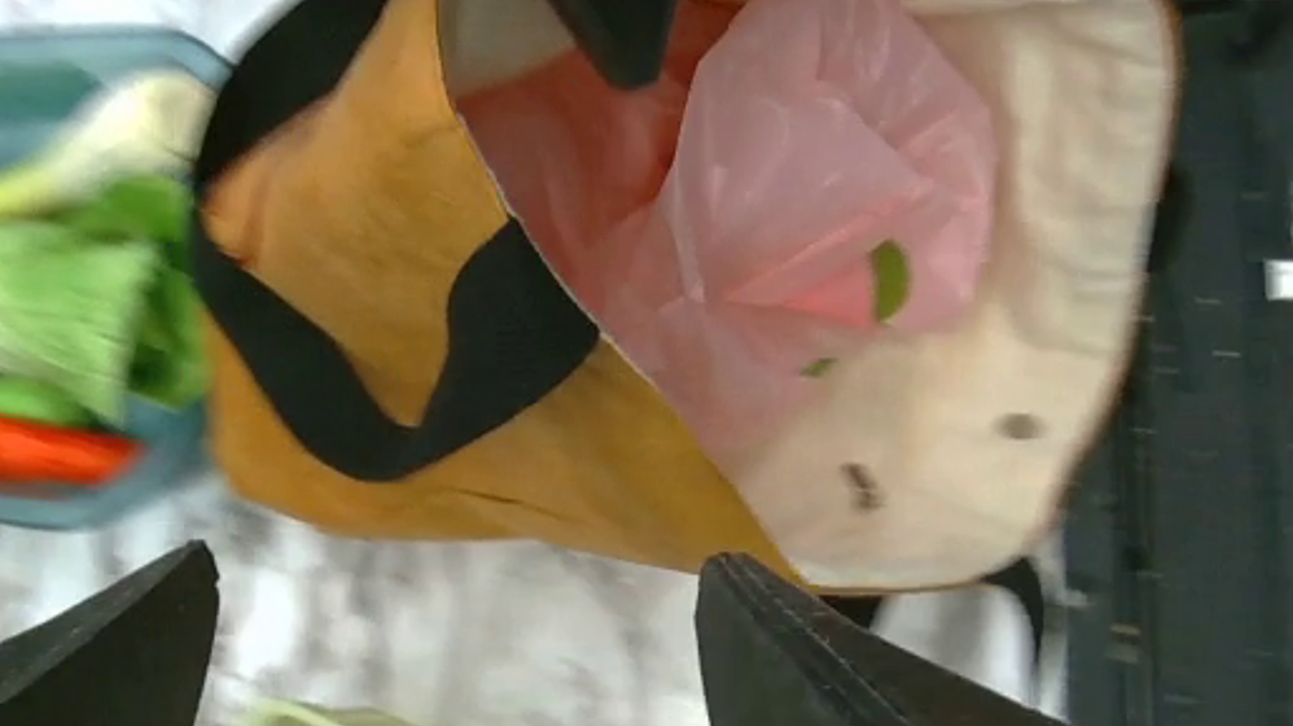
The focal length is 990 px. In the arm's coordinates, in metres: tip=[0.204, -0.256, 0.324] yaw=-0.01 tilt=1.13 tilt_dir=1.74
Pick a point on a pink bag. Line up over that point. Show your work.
Pink bag: at (800, 192)
Going straight down, the gripper lands at: (731, 648)
Gap right in the image ≈ 0.047 m
Gap up in the image ≈ 0.137 m
Image right, in the arm's axes = (cos(yaw), sin(yaw)) = (cos(-0.01), sin(-0.01)) = (1.000, -0.010)
Image up, in the arm's axes = (-sin(yaw), cos(yaw)) = (0.010, 1.000)
Move = gap right · image right + gap up · image up = 0.047 · (1.000, -0.010) + 0.137 · (0.010, 1.000) = (0.048, 0.137) m
Goal = tip + move = (0.204, -0.256) + (0.048, 0.137) = (0.252, -0.119) m
Length of the move = √(0.048² + 0.137²) = 0.145 m
Lined up before moving (within 0.02 m)? 0.145 ≥ 0.02, so no
